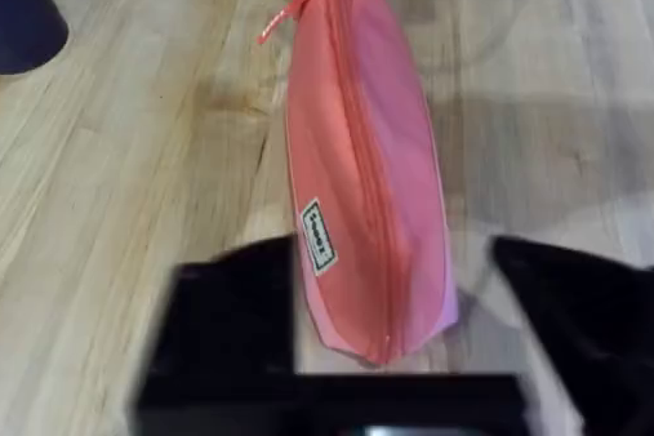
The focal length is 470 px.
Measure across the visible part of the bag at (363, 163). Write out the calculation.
Physical span ≈ 7.8 cm
Edges: (289, 177), (435, 151)
Apparent span = √((435 − 289)² + (177 − 151)²) = 148 px
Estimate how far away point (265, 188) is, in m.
0.31
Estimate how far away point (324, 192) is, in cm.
22.4
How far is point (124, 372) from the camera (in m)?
0.26
